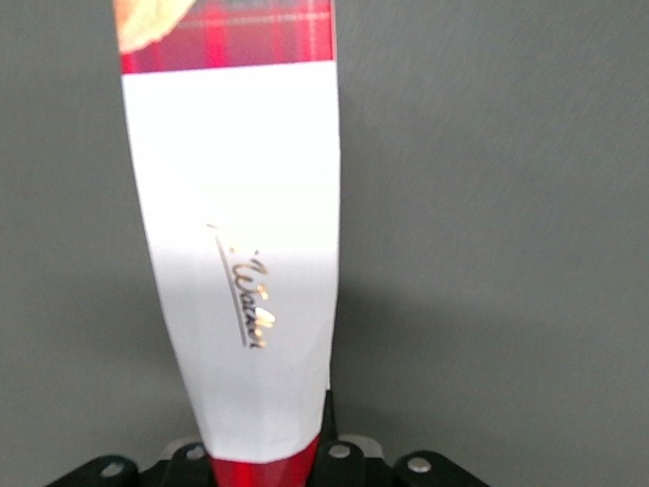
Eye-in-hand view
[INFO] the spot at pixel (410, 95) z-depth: 0.171 m
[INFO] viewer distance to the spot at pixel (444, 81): 0.171 m
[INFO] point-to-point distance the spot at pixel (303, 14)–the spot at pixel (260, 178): 0.026 m
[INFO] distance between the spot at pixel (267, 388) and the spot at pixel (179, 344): 0.019 m
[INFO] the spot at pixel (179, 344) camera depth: 0.087 m
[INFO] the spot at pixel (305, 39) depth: 0.073 m
